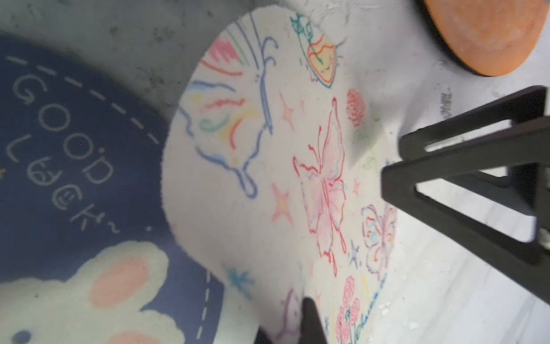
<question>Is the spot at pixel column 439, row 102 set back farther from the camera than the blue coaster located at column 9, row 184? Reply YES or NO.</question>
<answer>YES.</answer>
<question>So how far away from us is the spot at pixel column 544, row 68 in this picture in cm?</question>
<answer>Around 26.5 cm.</answer>
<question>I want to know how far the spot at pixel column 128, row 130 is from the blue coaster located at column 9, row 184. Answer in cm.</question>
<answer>Around 3.9 cm.</answer>
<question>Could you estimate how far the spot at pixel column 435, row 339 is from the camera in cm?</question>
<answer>Around 23.2 cm.</answer>
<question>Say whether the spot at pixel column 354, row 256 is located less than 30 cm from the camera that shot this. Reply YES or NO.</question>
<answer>YES.</answer>
